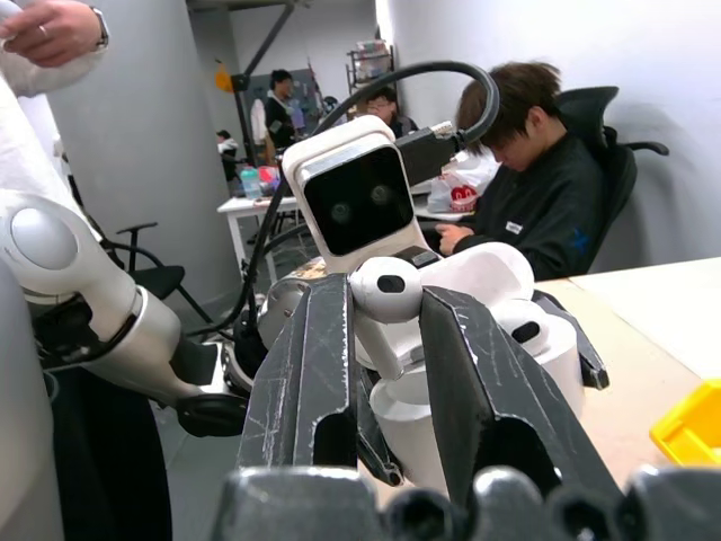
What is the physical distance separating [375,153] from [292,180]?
3.4 centimetres

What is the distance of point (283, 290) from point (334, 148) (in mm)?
126

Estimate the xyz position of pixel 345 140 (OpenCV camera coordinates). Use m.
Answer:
(-0.004, -0.050, 0.172)

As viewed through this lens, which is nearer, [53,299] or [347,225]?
[347,225]

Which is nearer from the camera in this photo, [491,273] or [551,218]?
[491,273]

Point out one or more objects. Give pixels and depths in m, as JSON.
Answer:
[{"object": "seated person", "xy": [530, 182], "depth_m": 1.048}, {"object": "earbuds", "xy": [385, 291], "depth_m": 0.098}]

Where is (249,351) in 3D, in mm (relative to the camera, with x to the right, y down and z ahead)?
(-74, 57, 311)

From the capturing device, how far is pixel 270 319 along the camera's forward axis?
288mm

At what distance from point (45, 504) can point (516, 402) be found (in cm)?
27.2

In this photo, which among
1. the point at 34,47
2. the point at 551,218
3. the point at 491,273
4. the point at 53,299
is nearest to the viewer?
the point at 491,273

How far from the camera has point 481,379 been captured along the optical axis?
0.212ft

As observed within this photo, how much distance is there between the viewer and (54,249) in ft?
0.780

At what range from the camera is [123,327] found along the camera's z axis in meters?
0.281

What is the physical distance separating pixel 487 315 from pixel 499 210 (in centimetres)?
111.5

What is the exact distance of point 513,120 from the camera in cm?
99.0

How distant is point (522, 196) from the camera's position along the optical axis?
105.6cm

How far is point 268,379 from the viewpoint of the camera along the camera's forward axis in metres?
0.065

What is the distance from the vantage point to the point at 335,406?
0.059 m
